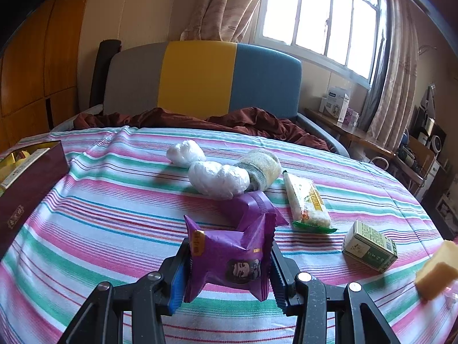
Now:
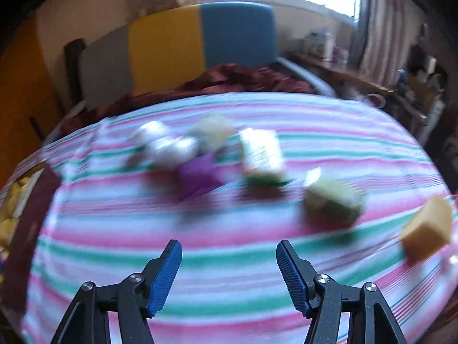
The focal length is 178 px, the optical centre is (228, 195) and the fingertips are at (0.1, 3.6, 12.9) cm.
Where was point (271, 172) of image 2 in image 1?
[320, 219]
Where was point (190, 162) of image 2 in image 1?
[243, 195]
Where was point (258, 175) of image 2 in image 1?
[308, 221]
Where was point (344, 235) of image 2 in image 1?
[377, 280]
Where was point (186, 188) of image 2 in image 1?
[242, 222]
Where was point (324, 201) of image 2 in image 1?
[367, 249]
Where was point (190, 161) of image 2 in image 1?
[242, 194]
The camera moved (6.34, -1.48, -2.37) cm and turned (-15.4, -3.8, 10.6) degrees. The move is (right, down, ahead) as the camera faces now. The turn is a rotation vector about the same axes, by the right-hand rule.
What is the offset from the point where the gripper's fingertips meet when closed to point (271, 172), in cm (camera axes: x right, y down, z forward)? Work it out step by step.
In image 1: (320, 219)
Lens distortion: too large to triangulate
Depth by eye ≈ 19.2 cm
Right of the camera ≈ 4.8 cm
Down from the camera ≈ -2.6 cm
Offset = (right, down, depth) - fingertips = (4.8, -2.6, 19.2) - (0.1, 3.6, 12.9) = (4.7, -6.2, 6.3) cm
If I closed now, would that point be between the fingertips? no
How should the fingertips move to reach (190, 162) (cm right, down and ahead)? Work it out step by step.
In image 1: (243, 195)
Lens distortion: small
Corrected for the turn = (243, 195) rotated by (15.4, 3.8, -10.6) degrees = (251, 142)
Shift in x = 251 - 190 = 61 px
Pixels from centre = 251 - 228 = 23 px
Depth = (focal length × move right - pixels from centre × move ahead) / shift = (178 × 6.34 - 23 × (-2.37)) / 61 = (1128.52 - (-54.51)) / 61 = 1183.03 / 61 = 19.4 cm
Right of the camera = (x - centre x) × depth / focal length = (190 - 228) × 19.4 / 178 = -4.1 cm
Down from the camera = (y - centre y) × depth / focal length = (162 - 195) × 19.4 / 178 = -3.6 cm
Offset = (right, down, depth) - fingertips = (-4.1, -3.6, 19.4) - (0.1, 3.6, 12.9) = (-4.2, -7.2, 6.5) cm
If I closed now, would that point be between the fingertips? no
